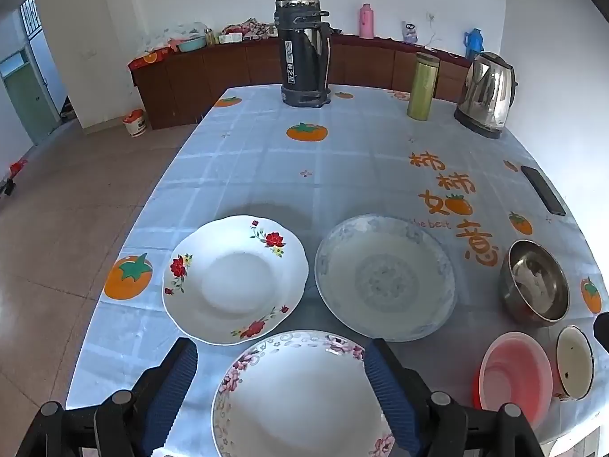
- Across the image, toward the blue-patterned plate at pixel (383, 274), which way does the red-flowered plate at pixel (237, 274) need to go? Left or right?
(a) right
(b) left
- (a)
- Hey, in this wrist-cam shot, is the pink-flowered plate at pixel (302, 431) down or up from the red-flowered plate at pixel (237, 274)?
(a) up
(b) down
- (b)
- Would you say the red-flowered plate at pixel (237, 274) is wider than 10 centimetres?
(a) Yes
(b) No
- (a)
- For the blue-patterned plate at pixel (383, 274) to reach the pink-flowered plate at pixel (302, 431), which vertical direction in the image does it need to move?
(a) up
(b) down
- (b)
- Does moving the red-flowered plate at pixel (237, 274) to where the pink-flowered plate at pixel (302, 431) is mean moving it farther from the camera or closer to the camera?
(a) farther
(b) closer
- (b)
